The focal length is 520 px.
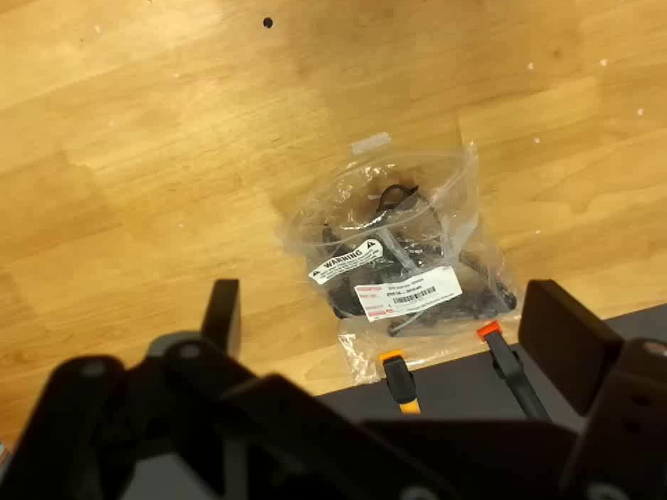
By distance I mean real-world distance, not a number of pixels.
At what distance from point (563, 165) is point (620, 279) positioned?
166mm

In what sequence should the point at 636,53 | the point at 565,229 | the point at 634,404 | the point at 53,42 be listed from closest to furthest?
the point at 634,404, the point at 53,42, the point at 636,53, the point at 565,229

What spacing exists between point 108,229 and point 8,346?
0.710ft

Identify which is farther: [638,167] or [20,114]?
[638,167]

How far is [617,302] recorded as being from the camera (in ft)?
2.17

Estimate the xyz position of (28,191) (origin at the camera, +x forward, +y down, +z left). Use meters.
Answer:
(0.551, -0.064, 0.334)

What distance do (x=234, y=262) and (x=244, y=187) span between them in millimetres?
92

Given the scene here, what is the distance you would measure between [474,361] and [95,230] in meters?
0.48

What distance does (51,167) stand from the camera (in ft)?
1.78

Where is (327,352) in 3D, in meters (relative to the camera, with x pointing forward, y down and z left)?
(0.662, 0.130, 0.009)

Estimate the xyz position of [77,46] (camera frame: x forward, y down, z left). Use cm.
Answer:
(49.8, -20.0, 25.2)

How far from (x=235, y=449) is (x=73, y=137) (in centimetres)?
53.1

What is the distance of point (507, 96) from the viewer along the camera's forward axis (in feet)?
1.81

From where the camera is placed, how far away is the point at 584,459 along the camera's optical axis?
0.08 meters

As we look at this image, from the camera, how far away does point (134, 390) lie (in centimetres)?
10.6

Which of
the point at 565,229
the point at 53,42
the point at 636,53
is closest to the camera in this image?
the point at 53,42

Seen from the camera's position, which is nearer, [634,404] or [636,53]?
[634,404]

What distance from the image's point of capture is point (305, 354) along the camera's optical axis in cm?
66.2

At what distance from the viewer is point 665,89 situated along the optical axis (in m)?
0.56

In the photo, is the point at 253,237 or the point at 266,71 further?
the point at 253,237

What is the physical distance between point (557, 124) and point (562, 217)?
106mm

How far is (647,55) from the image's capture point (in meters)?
0.55

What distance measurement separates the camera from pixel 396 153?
0.57 m
